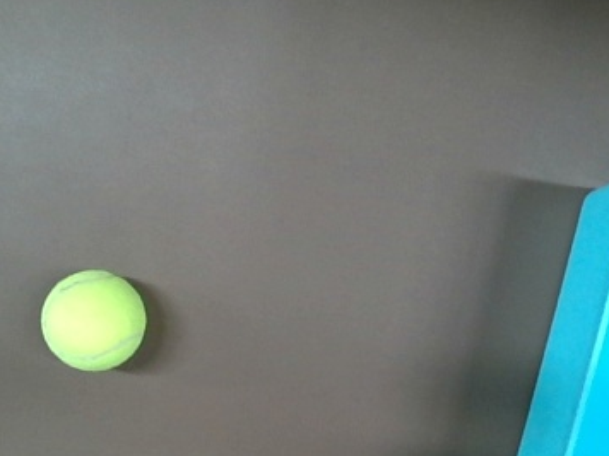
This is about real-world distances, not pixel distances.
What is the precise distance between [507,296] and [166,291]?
0.24 meters

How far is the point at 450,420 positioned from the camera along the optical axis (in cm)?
46.4

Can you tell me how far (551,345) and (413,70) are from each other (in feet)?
0.69

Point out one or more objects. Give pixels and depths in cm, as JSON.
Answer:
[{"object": "ball", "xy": [94, 318], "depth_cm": 41.0}]

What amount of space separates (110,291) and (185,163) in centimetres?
10.7

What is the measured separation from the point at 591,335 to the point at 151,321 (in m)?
0.29

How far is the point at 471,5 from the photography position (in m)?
0.46

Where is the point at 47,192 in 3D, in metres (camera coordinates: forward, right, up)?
(0.474, -0.183, 0.025)

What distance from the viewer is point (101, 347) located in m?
0.41

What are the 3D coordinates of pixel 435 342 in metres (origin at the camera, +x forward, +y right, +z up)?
(0.464, 0.093, -0.082)

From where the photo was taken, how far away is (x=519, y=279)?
462 mm

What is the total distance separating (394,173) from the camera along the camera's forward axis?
465 millimetres

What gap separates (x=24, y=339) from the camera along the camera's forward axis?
0.47m

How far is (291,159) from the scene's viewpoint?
467 millimetres

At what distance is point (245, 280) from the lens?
469mm
